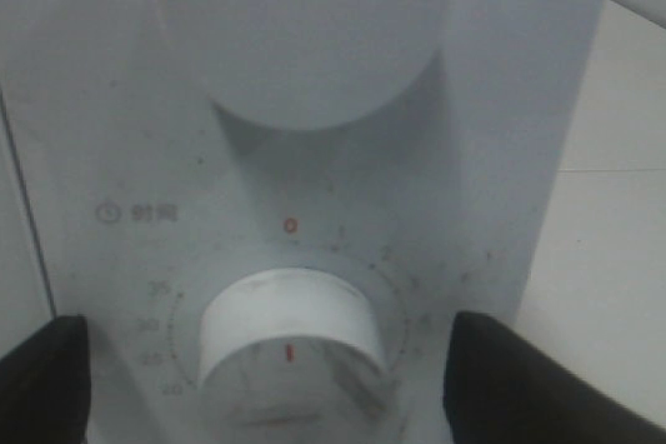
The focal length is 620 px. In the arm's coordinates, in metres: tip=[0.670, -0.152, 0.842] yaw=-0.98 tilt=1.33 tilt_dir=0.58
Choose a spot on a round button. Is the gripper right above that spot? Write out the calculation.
Round button: at (301, 23)
Where the gripper would land: (267, 358)
Error right in the picture ≈ 0.002 m
Error up in the picture ≈ -0.005 m (as if seen from straight overhead; perspective puts the point's pixel above the landing spot)
Picture right, in the arm's axes = (cos(yaw), sin(yaw)) = (cos(-0.98), sin(-0.98)) = (0.557, -0.830)
Picture up, in the arm's axes = (-sin(yaw), cos(yaw)) = (0.830, 0.557)
Move = error right * picture right + error up * picture up = 0.002 * (0.557, -0.830) + (-0.005) * (0.830, 0.557) = (-0.003, -0.004) m
Target = tip + move = (0.670, -0.152) + (-0.003, -0.004) = (0.667, -0.156) m
Length of the move = sqrt((-0.003)^2 + (-0.004)^2) = 0.005 m
Lined up (within 0.02 m)? 0.005 < 0.02, so yes
